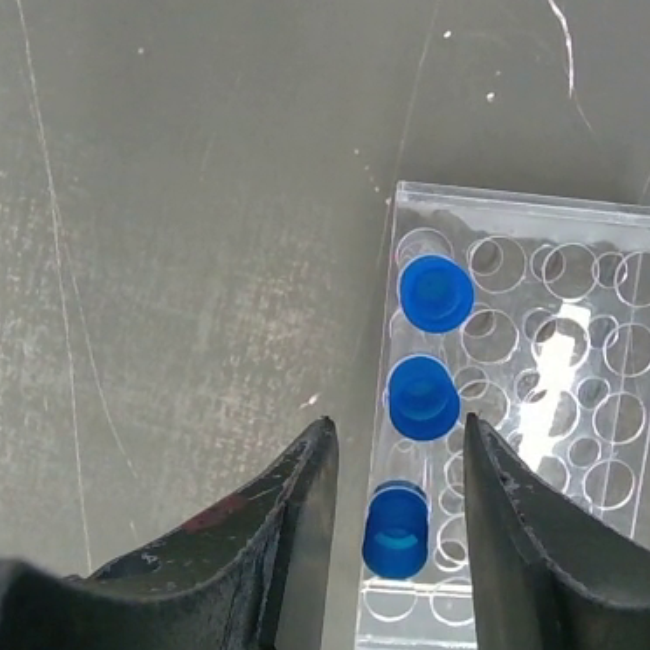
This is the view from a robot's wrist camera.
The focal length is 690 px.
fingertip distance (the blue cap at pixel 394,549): 24mm
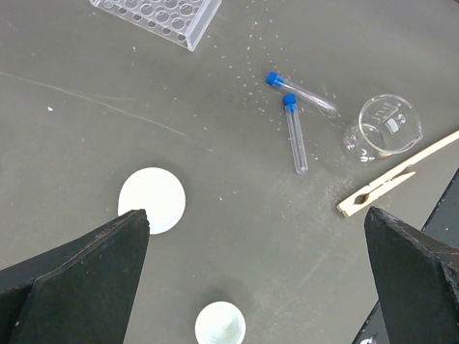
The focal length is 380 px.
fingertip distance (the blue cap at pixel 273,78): 294mm
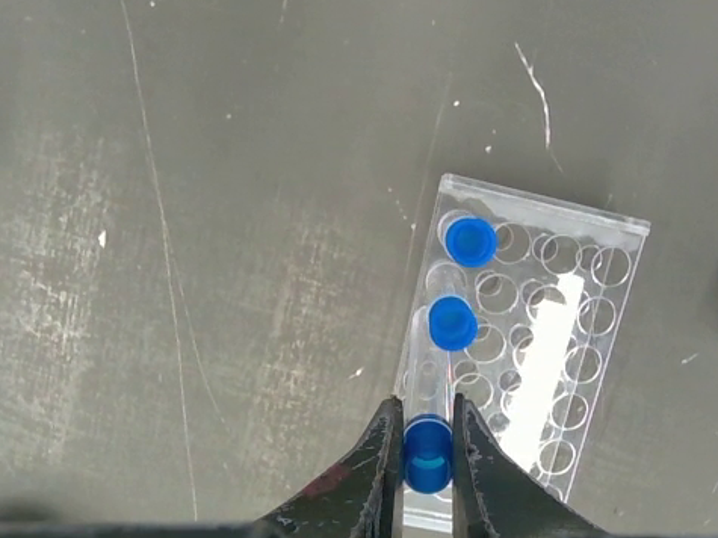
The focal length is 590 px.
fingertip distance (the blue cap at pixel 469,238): 45mm
